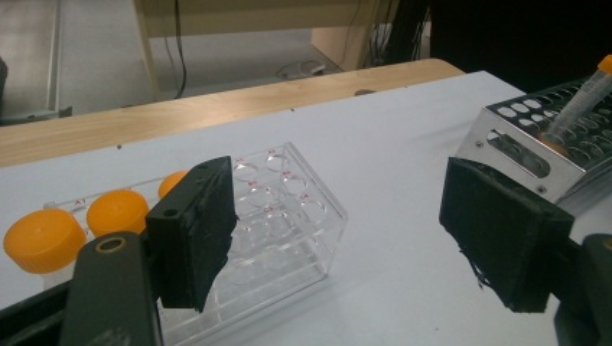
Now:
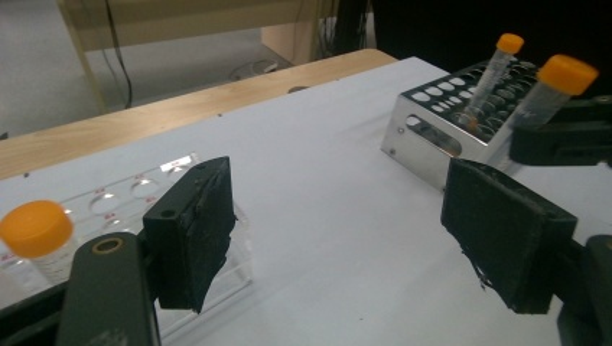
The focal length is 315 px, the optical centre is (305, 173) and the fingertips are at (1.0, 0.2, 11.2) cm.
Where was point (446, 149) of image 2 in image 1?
[529, 168]
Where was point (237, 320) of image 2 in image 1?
[314, 312]
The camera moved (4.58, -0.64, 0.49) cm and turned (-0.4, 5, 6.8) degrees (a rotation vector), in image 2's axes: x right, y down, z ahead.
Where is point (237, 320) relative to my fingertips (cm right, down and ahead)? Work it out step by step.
Match in image 1: (314, 312)
Lens distortion: small
Without the rotation = (314, 312) rotated by (0.4, -5, -6.8) degrees = (303, 309)
Shift in x = 303 − 237 = 66 px
Pixels from centre = 303 − 305 = -2 px
Depth = (focal length × move right − pixels from centre × move ahead) / shift = (315 × 4.58 − (-2) × 0.49) / 66 = (1442.7 − (-0.98)) / 66 = 1443.68 / 66 = 21.9 cm
Right of the camera ≈ -4.8 cm
Down from the camera ≈ 10.3 cm
From the fingertips = (right, down, depth) − fingertips = (-4.8, 10.3, 21.9) − (1.0, 0.2, 11.2) = (-5.8, 10.1, 10.7) cm
Is that point where the fingertips would close? no
